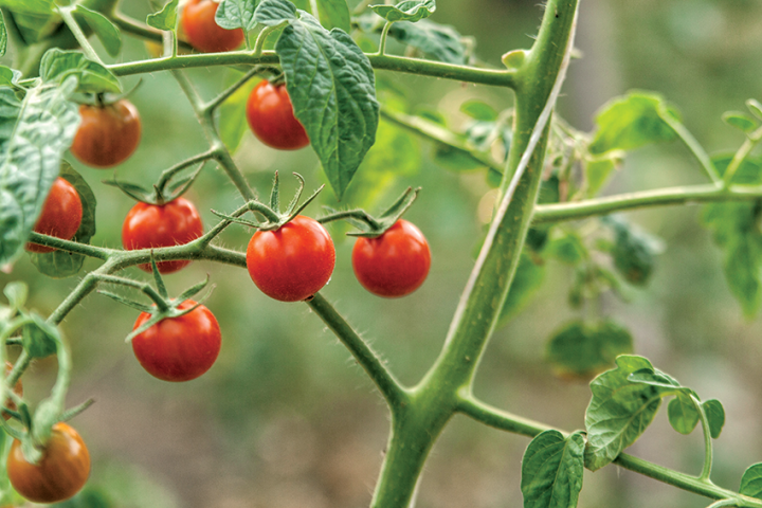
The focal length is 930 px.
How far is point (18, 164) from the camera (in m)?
0.228
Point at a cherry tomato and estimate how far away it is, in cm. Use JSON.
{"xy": [291, 259], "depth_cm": 27.6}
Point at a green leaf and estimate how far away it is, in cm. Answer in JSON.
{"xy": [329, 95], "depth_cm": 25.7}
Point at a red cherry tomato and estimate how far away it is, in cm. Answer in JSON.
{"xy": [179, 344], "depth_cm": 28.6}
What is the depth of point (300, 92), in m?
0.253
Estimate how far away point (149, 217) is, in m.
0.318
